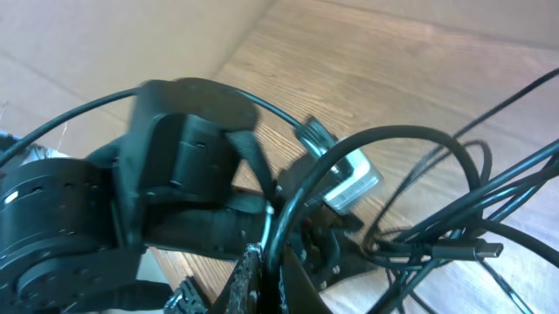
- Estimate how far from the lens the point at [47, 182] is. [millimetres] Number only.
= 163
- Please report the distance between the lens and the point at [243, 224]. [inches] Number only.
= 8.1
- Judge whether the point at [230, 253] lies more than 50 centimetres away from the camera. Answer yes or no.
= No
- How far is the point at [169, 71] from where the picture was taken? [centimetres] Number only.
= 80.5
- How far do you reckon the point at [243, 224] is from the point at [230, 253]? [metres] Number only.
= 0.023
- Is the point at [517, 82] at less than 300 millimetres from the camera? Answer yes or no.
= No
